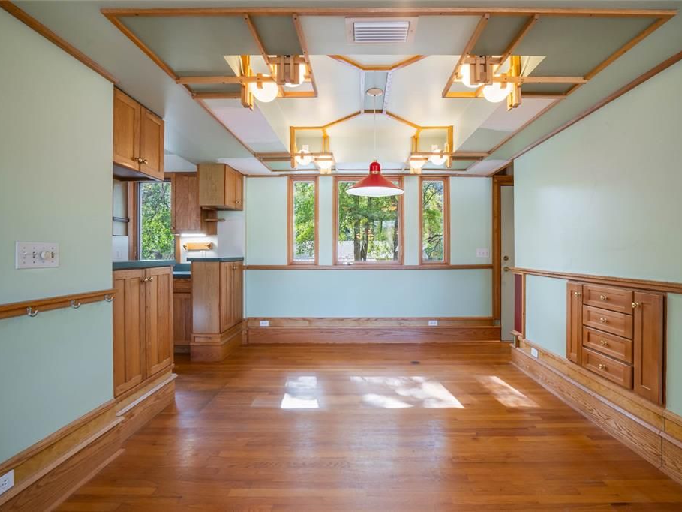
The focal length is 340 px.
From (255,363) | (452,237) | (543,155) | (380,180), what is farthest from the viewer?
(452,237)

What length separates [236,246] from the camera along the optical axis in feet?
16.2

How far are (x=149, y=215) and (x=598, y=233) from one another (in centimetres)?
549

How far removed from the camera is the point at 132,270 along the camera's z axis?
8.28 feet

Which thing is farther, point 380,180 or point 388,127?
point 388,127

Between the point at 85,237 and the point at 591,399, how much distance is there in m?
3.61

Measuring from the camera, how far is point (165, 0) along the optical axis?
1572 mm

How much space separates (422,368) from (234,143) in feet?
9.95

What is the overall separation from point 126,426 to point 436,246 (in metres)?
3.97

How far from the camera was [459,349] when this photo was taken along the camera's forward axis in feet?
14.4

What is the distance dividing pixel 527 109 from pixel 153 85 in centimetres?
268

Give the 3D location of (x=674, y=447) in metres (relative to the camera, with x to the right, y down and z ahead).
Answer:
(1.88, 1.08, 1.85)

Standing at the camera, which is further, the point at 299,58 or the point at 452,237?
the point at 452,237

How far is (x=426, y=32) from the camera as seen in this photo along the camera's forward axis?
1743 millimetres

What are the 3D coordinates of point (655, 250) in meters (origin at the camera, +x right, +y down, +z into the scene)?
(1.94, -0.03, 2.03)

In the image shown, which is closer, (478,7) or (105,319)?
(478,7)

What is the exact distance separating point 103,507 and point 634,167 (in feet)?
11.9

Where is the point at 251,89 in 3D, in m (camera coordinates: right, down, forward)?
(-0.53, -0.99, 2.07)

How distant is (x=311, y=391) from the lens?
3.08m

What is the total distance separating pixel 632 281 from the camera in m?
2.18

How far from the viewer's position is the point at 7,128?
160cm

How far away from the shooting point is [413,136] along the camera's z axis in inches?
162

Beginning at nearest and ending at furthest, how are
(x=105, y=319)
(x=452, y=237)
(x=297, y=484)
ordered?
(x=297, y=484), (x=105, y=319), (x=452, y=237)
